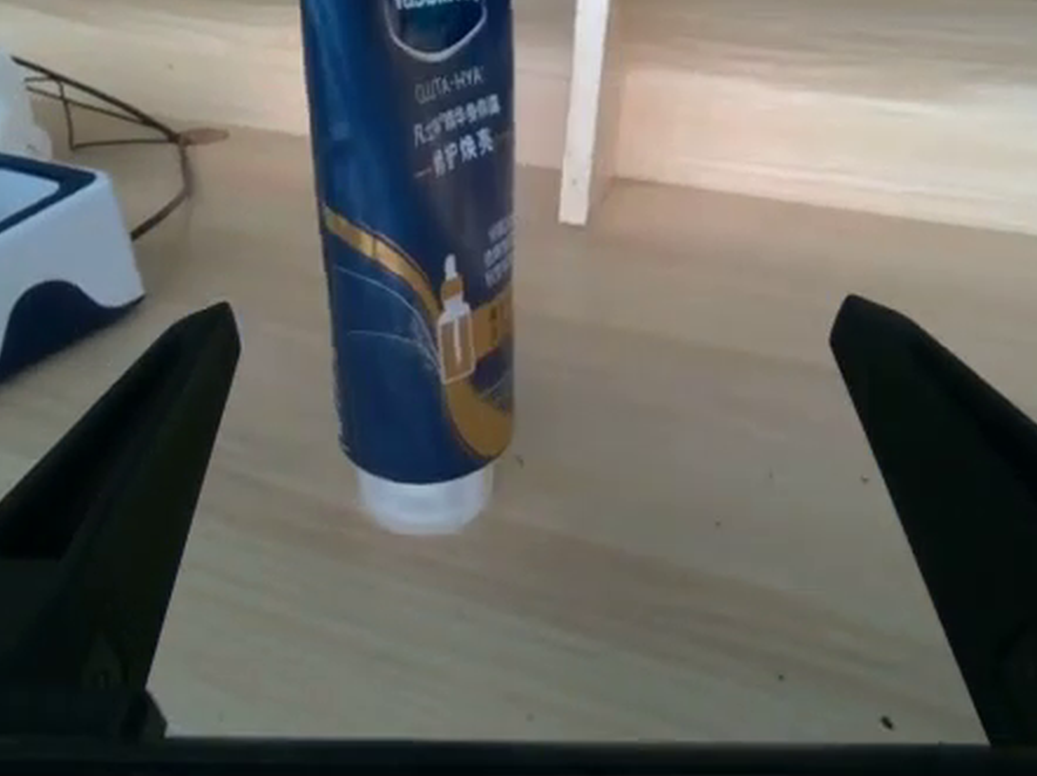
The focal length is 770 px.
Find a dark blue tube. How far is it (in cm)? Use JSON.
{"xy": [418, 214], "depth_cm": 18.7}
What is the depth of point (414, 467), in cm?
22.6
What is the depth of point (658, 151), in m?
0.502
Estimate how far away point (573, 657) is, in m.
0.225
